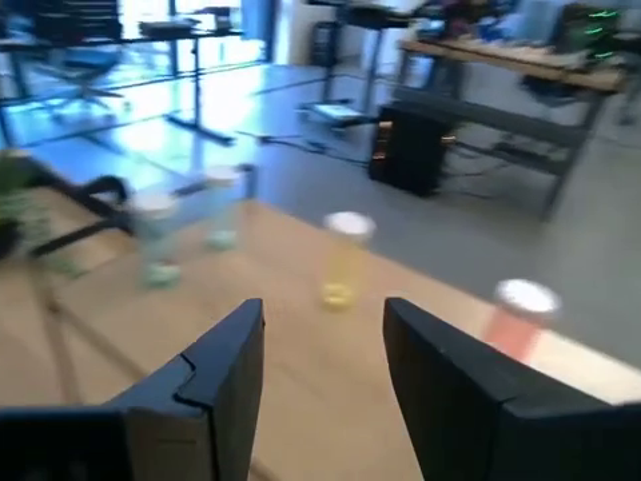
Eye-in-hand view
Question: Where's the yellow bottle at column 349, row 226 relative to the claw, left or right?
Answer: Right.

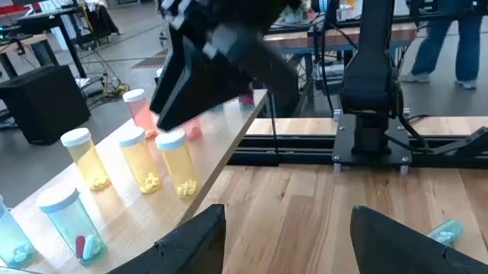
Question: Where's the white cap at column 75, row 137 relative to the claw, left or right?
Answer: Left.

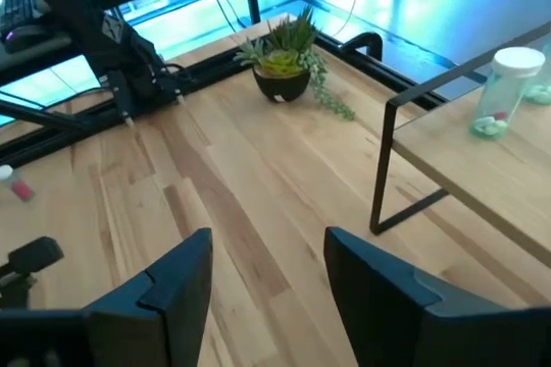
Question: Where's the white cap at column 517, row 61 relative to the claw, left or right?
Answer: Right.

